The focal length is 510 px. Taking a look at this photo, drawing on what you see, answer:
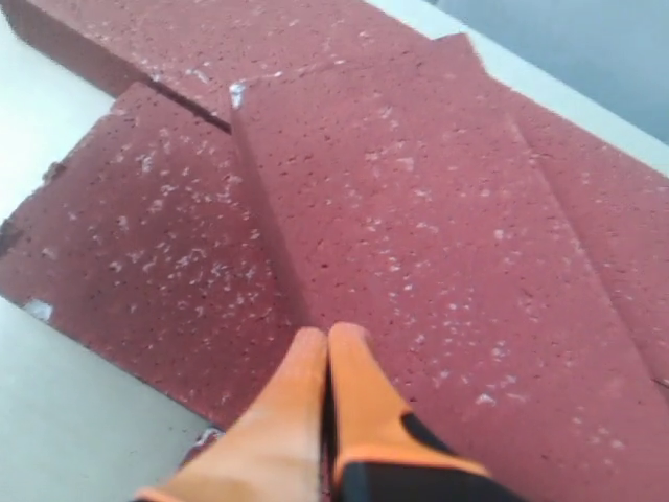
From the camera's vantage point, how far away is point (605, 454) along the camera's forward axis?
19.1 centimetres

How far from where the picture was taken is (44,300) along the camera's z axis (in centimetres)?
22.1

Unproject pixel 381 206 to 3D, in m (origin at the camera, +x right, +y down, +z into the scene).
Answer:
(0.019, -0.009, 0.209)

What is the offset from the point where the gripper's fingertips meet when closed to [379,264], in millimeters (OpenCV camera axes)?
(19, -18, 80)

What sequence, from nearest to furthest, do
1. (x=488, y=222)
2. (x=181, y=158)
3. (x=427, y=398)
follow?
(x=427, y=398), (x=488, y=222), (x=181, y=158)

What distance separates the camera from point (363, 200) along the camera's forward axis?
209mm

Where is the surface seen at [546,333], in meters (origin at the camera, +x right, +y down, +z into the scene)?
(0.083, 0.041, 0.203)

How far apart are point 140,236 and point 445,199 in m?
0.14

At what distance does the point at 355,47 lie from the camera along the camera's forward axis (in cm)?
29.4

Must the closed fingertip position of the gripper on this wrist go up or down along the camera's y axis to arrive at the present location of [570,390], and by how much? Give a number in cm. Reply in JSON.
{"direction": "down", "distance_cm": 2.9}

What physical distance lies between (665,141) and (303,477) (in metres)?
0.43

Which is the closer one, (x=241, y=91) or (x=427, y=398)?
(x=427, y=398)

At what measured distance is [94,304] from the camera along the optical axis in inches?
8.80

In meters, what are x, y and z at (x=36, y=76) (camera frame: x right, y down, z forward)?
(-0.179, -0.092, 0.314)

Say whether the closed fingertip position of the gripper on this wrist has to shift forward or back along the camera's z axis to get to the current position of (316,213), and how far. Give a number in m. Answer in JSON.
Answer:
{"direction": "forward", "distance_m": 0.084}

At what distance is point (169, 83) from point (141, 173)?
0.05 m

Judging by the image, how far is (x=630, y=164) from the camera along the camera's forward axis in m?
0.29

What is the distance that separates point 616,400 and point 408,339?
85mm

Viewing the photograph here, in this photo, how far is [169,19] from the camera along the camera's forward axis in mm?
283

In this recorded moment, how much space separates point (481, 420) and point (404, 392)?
29mm

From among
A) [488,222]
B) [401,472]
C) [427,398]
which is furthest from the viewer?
[488,222]

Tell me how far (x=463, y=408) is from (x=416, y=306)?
1.54 inches

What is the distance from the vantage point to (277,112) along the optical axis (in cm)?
21.7

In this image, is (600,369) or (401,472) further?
(600,369)

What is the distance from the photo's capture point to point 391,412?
0.266 feet

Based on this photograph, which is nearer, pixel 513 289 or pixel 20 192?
pixel 513 289

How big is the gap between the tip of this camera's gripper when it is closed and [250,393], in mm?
112
